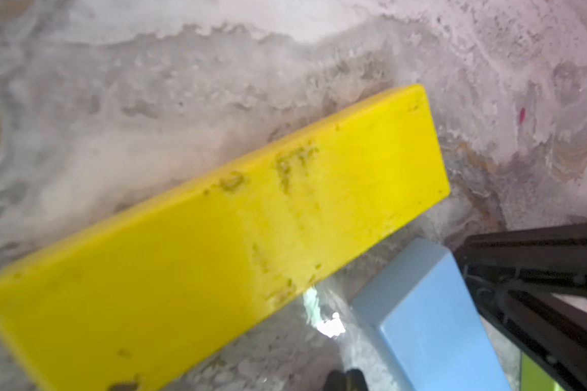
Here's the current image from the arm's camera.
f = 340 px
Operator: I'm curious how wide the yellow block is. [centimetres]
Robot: 2.9 cm
